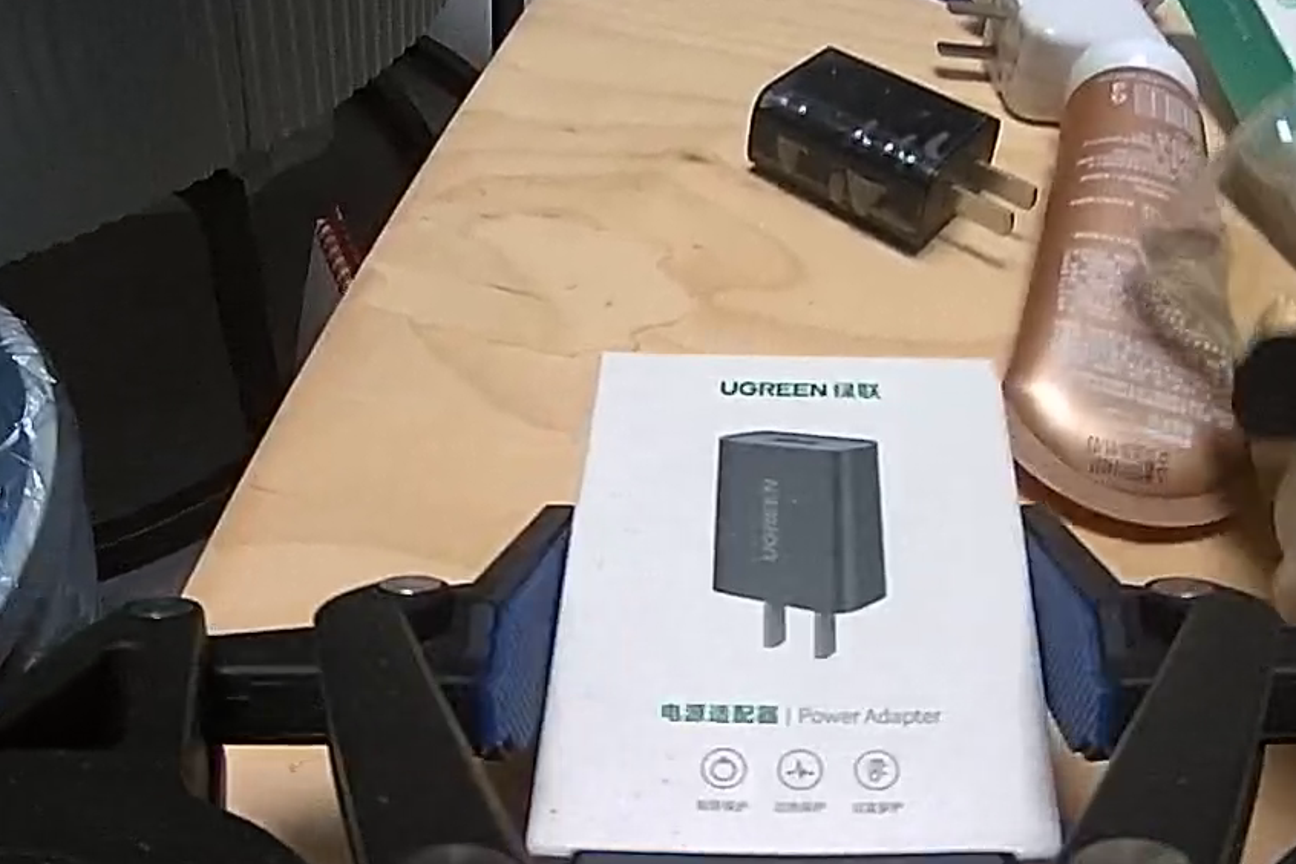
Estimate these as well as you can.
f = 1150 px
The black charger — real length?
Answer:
55 mm.
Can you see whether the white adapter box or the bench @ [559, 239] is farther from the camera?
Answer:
The bench.
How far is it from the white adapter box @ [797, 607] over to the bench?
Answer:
109 mm.
